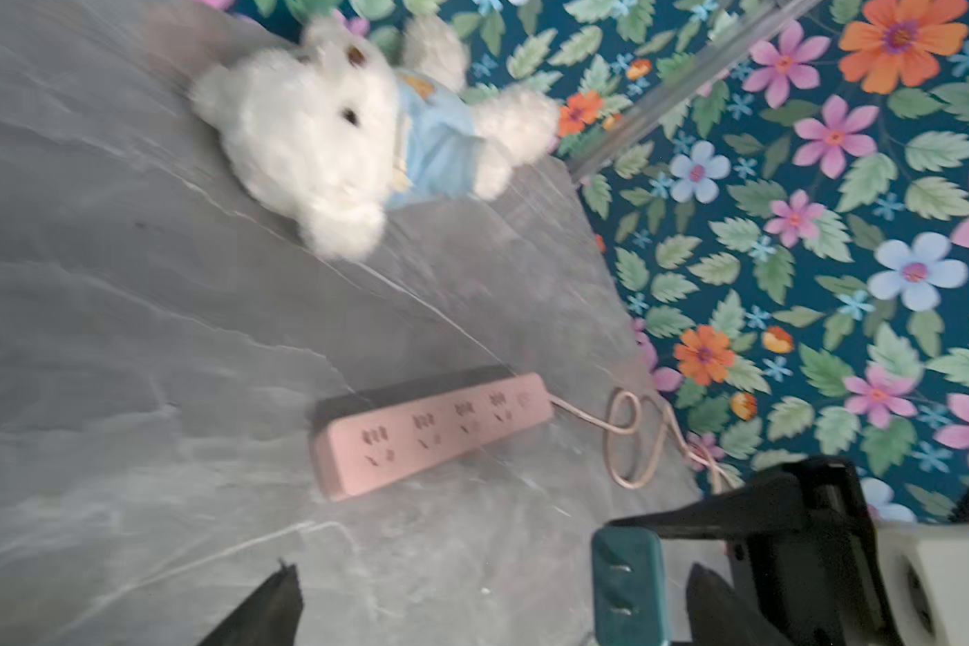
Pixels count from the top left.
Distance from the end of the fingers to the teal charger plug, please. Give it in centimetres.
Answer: 10.0
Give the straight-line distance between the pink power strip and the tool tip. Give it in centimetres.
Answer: 23.8
